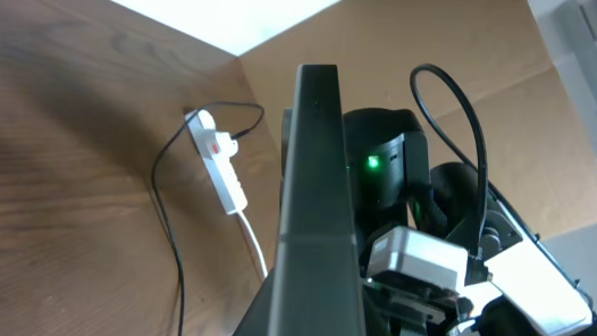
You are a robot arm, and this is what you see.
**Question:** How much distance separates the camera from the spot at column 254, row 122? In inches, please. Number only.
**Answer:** 41.7

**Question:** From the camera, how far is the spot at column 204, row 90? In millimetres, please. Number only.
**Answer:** 841

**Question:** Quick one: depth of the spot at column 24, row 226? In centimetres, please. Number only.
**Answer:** 36.2

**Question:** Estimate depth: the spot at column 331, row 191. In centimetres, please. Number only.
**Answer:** 7.9

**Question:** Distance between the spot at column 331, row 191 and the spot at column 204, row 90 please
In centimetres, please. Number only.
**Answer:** 81.3

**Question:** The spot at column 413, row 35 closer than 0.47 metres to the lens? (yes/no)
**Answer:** No.

